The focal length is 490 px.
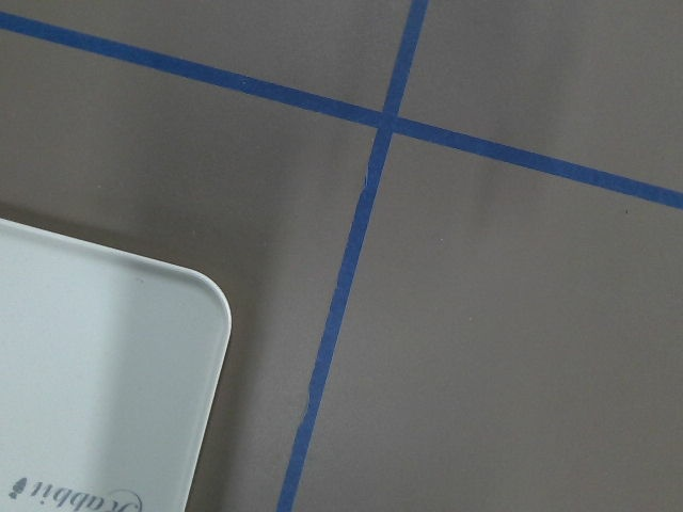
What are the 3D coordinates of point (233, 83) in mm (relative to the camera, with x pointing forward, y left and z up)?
(305, 67, 106)

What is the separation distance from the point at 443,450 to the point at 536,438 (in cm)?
6.3

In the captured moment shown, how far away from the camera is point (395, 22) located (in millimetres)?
302

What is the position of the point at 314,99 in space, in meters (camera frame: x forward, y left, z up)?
(0.306, 0.017, 0.096)

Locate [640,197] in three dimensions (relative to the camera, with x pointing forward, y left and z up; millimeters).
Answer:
(315, -192, 36)

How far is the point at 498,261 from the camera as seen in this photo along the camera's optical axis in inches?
12.52

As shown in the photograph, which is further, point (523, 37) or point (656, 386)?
point (656, 386)

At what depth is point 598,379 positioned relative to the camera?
1.072 feet

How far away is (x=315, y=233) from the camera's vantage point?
31.4 cm

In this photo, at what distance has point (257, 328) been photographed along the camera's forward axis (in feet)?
1.05

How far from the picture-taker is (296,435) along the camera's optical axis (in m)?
0.33

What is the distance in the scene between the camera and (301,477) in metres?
0.33

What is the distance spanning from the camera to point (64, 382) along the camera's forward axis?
1.040 ft

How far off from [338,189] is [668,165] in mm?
211

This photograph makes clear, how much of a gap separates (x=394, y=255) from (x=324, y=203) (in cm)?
5.6

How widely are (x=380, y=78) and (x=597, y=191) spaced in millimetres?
156

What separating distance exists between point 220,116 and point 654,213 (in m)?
0.28

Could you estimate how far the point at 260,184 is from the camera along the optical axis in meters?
0.31

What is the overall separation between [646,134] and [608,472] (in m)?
0.23

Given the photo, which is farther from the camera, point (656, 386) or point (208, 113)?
point (656, 386)

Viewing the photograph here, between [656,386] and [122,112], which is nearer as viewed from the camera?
[122,112]
